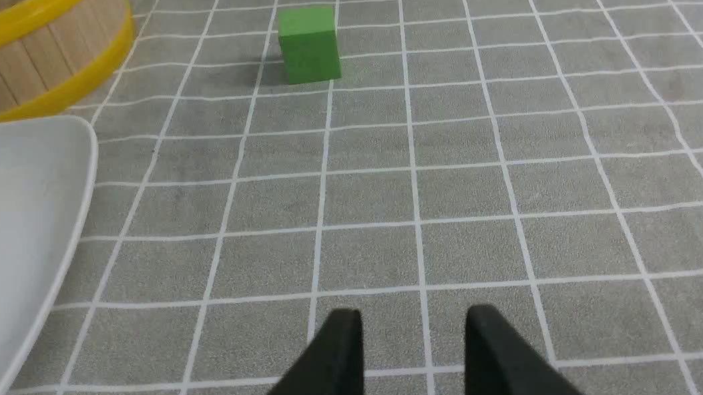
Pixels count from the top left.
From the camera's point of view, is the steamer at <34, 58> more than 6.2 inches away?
yes
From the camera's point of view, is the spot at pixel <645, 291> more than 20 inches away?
no
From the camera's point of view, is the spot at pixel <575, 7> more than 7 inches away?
yes
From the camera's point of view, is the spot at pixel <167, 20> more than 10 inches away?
yes
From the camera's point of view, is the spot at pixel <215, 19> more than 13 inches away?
yes
